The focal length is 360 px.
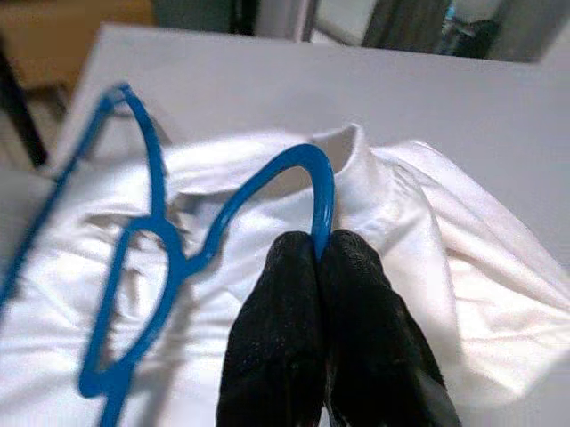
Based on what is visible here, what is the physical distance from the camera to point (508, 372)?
16.7 centimetres

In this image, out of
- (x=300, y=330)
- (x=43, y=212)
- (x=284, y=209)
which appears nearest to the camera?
(x=300, y=330)

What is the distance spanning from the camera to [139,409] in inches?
5.43

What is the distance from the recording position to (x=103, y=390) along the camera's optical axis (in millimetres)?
133

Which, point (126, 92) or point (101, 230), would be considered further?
point (126, 92)

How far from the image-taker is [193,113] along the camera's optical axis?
0.28 m

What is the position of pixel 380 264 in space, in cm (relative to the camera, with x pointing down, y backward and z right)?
(1.3, -8.1, 2.1)

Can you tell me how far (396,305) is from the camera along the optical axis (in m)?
0.07

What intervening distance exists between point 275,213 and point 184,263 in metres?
0.04

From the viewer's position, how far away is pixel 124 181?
0.604 feet

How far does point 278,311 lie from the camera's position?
0.216 ft

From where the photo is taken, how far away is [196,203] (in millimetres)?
176

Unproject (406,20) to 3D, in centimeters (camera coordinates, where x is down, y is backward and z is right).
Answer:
(-52.9, -100.8, 33.7)

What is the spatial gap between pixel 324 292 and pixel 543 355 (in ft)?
0.52

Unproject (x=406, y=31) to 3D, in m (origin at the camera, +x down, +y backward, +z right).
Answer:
(-0.503, -1.020, 0.342)

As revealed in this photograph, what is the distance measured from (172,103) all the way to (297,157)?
20.6 cm

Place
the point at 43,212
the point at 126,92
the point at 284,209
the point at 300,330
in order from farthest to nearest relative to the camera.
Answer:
the point at 126,92
the point at 43,212
the point at 284,209
the point at 300,330

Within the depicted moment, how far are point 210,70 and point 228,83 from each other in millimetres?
24

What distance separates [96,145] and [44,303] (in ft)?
0.36

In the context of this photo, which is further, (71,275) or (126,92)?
(126,92)

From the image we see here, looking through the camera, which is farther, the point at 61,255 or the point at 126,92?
the point at 126,92

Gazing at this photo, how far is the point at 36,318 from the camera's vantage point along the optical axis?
15.8cm
